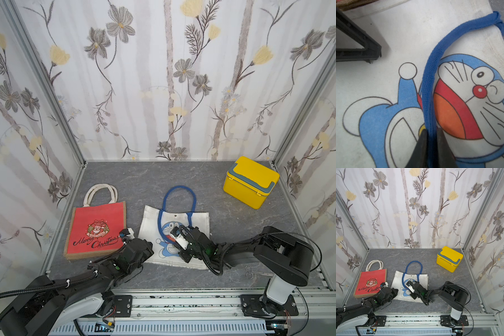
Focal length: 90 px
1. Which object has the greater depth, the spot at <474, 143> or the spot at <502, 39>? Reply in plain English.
In this photo, of the spot at <474, 143> and the spot at <502, 39>, the more distant one is the spot at <502, 39>.
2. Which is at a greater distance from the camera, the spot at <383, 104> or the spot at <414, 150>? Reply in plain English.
In this photo, of the spot at <383, 104> and the spot at <414, 150>, the more distant one is the spot at <383, 104>.
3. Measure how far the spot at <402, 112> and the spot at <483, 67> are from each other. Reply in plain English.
The direct distance between the spot at <402, 112> and the spot at <483, 67> works out to 11.4cm.
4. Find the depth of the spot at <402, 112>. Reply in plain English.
The distance between the lens and the spot at <402, 112> is 10.9cm.
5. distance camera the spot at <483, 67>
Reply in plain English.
From the viewpoint of this photo, the spot at <483, 67> is 11.6cm away.
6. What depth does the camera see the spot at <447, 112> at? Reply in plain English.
From the viewpoint of this photo, the spot at <447, 112> is 10.6cm away.
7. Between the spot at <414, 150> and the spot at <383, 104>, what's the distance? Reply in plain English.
The spot at <383, 104> lies at a distance from the spot at <414, 150> of about 6.0cm.
